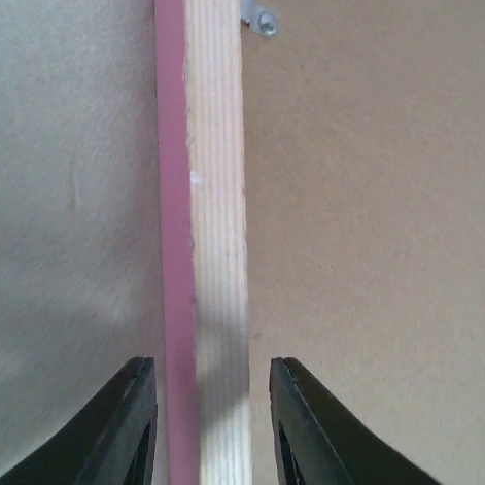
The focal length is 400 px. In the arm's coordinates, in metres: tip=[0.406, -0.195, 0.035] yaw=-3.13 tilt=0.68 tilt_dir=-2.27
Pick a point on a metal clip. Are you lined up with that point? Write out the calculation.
Metal clip: at (258, 16)
Where the gripper would land, going straight down: (213, 381)
Error right in the picture: about 0.025 m
Error up in the picture: about 0.104 m
Picture right, in the arm's axes = (cos(yaw), sin(yaw)) = (cos(-3.13), sin(-3.13)) = (-1.000, -0.012)
Picture up, in the arm's axes = (-sin(yaw), cos(yaw)) = (0.012, -1.000)
Move = error right * picture right + error up * picture up = 0.025 * (-1.000, -0.012) + 0.104 * (0.012, -1.000) = (-0.024, -0.104) m
New position = tip + move = (0.406, -0.195) + (-0.024, -0.104) = (0.382, -0.299) m
Distance to move = sqrt((-0.024)^2 + (-0.104)^2) = 0.107 m
Lined up (within 0.02 m)? 0.107 >= 0.02, so no
